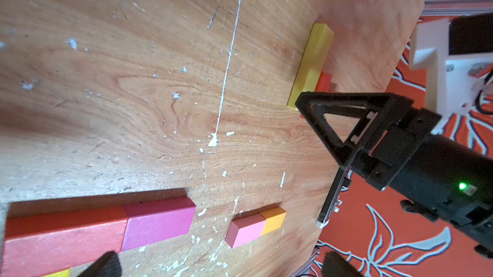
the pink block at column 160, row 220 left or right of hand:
left
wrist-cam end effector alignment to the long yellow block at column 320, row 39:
109 mm right, 82 mm up
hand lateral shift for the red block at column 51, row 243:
94 mm left
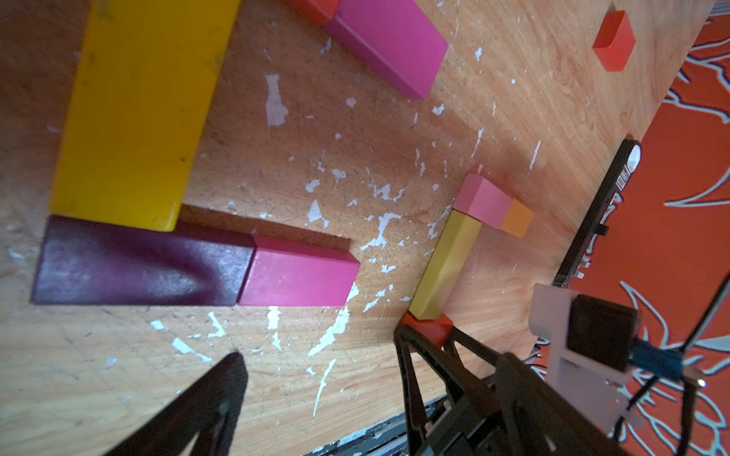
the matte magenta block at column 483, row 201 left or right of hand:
right
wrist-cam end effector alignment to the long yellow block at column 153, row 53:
62 mm left, 95 mm up
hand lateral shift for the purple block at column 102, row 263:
87 mm left
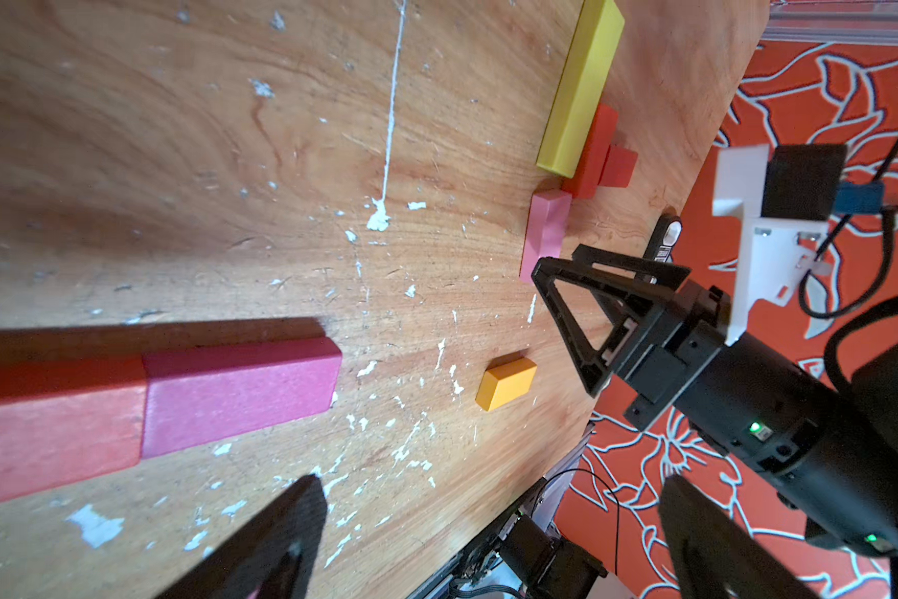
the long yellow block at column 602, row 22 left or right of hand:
right
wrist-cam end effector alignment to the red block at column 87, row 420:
108 mm left, 19 mm up
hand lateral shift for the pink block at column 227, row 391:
89 mm left
